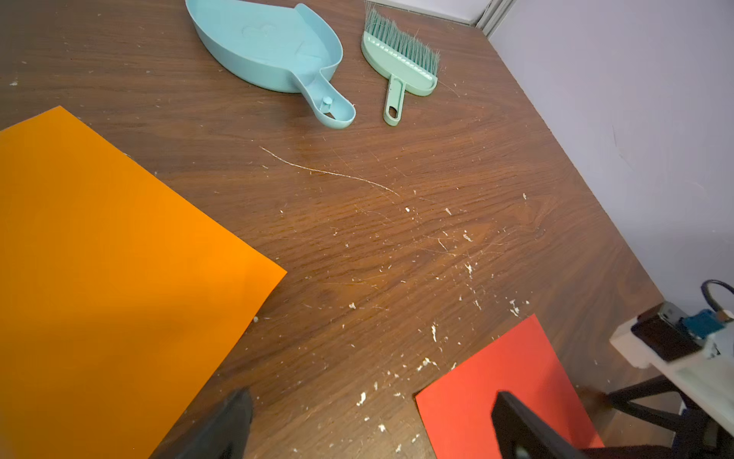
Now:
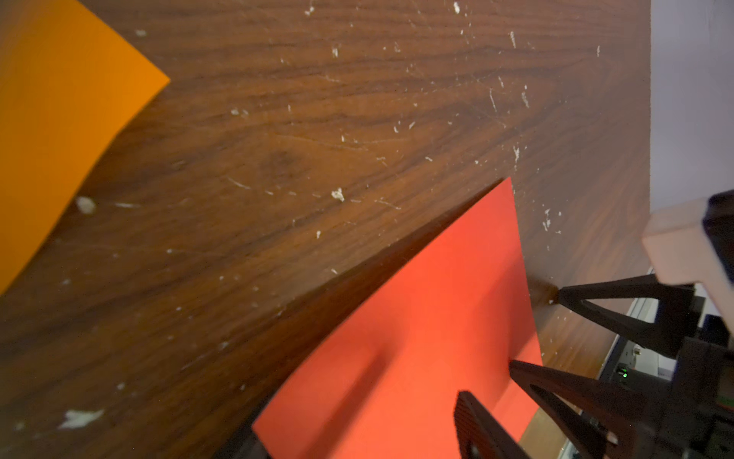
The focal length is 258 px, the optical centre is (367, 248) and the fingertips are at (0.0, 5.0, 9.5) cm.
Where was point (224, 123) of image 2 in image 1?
[302, 282]
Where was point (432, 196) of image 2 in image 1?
[409, 301]
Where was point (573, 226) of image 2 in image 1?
[548, 310]
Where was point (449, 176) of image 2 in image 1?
[418, 289]
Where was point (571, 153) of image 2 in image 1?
[523, 259]
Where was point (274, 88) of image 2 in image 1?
[321, 265]
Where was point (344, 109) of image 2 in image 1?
[352, 267]
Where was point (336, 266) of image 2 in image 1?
[354, 342]
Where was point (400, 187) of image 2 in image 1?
[387, 298]
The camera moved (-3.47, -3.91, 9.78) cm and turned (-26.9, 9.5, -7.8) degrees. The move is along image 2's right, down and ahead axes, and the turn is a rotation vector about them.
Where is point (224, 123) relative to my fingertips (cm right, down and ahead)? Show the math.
Same point in image 1: (302, 282)
Lens distortion: small
With the camera's turn undone = (302, 282) rotated by (26.9, -9.5, 7.8) degrees = (252, 142)
Shift in x = 252 - 224 = 28 px
Pixels from centre = 252 - 367 = -115 px
Depth = (focal length · move right - pixels from centre · move ahead) / shift = (258 · (-3.47) - (-115) · 9.78) / 28 = (-895.26 - (-1124.7)) / 28 = 229.44 / 28 = 8.2 cm
Right of the camera ≈ -4.6 cm
Down from the camera ≈ -3.8 cm
Offset = (right, down, depth) - fingertips = (-4.6, -3.8, 8.2) - (0.0, 5.0, 9.5) = (-4.6, -8.8, -1.3) cm
Between the fingers? no
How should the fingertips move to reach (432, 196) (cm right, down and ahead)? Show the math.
Same point in image 1: (409, 301)
Lens distortion: small
With the camera's turn undone = (409, 301) rotated by (26.9, -9.5, 7.8) degrees = (366, 180)
Shift in x = 366 - 432 = -66 px
Pixels from centre = 366 - 367 = -1 px
Depth = (focal length · move right - pixels from centre · move ahead) / shift = (258 · (-3.47) - (-1) · 9.78) / (-66) = (-895.26 - (-9.78)) / (-66) = -885.48 / (-66) = 13.4 cm
Right of the camera ≈ 3.4 cm
Down from the camera ≈ -2.5 cm
Offset = (right, down, depth) - fingertips = (3.4, -2.5, 13.4) - (0.0, 5.0, 9.5) = (3.4, -7.5, 3.9) cm
Between the fingers? no
